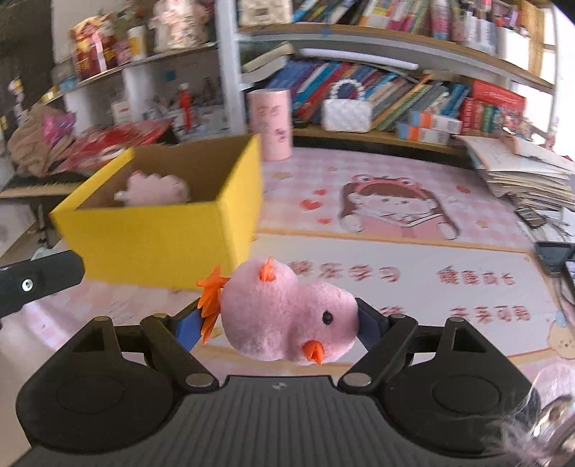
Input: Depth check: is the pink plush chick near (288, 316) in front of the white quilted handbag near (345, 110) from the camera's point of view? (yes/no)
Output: yes
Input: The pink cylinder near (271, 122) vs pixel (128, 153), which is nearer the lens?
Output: pixel (128, 153)
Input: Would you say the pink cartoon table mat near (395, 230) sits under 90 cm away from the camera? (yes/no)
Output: yes
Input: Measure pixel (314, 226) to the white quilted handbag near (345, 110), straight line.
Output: Looks like 38.9 cm.
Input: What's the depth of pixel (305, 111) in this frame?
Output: Close to 67.9 cm.
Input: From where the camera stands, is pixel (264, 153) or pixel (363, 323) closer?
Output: I'd say pixel (363, 323).
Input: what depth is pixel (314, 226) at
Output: It's about 39.2 cm away.
